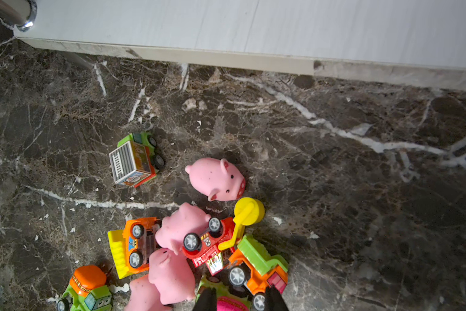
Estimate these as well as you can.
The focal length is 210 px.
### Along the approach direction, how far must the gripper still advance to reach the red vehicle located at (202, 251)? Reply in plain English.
The forward offset of the red vehicle located at (202, 251) from the gripper's fingertips along the tool axis is 56 millimetres.

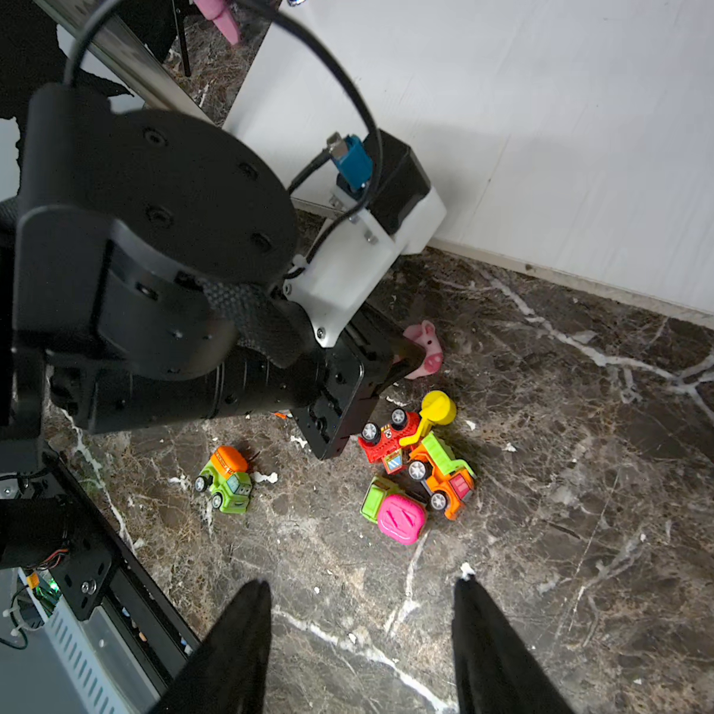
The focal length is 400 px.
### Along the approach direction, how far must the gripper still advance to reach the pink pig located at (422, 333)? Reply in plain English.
The forward offset of the pink pig located at (422, 333) from the gripper's fingertips along the tool axis is 207 millimetres.

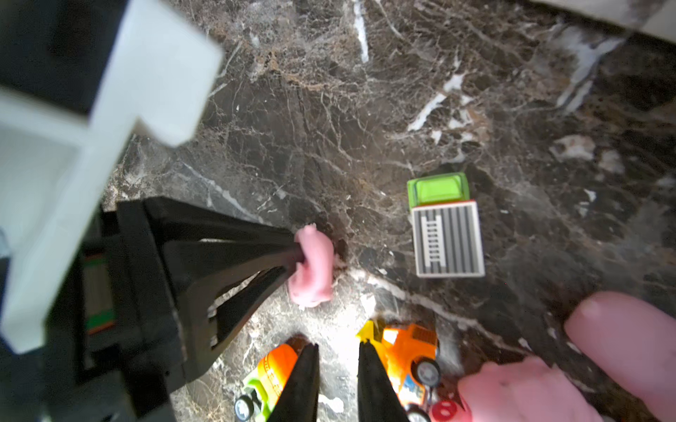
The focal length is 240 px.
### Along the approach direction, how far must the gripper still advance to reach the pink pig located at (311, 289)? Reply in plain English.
The forward offset of the pink pig located at (311, 289) from the gripper's fingertips along the tool axis is 44 millimetres.

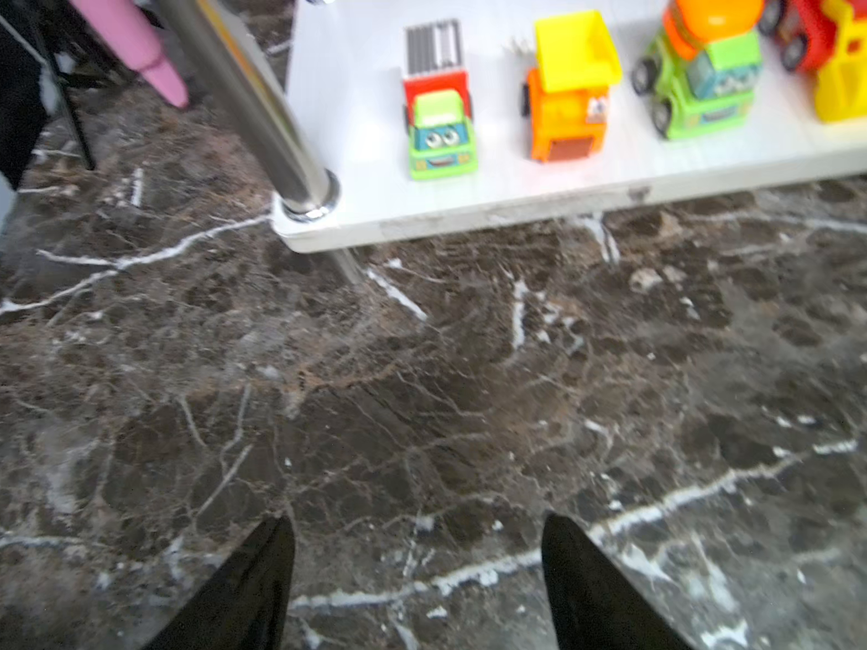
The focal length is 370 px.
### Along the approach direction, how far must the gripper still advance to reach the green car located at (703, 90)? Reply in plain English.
The forward offset of the green car located at (703, 90) from the gripper's fingertips along the tool axis is 100 millimetres.

